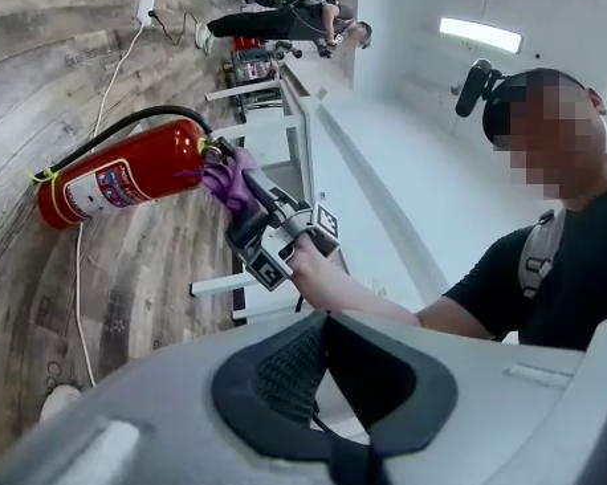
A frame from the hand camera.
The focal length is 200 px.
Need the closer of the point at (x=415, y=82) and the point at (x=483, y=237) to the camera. The point at (x=483, y=237), by the look of it.
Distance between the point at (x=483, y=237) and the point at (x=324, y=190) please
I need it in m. The distance is about 1.53 m.
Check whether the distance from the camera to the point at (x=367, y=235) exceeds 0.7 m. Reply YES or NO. YES.
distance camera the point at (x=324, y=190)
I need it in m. Maybe 1.95 m.
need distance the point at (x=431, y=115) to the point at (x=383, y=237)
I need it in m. Straight line: 2.41 m.
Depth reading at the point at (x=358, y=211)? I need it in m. The camera is 1.77 m from the point at (x=358, y=211).
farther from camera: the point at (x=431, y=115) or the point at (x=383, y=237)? That would be the point at (x=431, y=115).
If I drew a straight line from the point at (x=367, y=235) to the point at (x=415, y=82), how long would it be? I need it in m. I'd say 3.02 m.
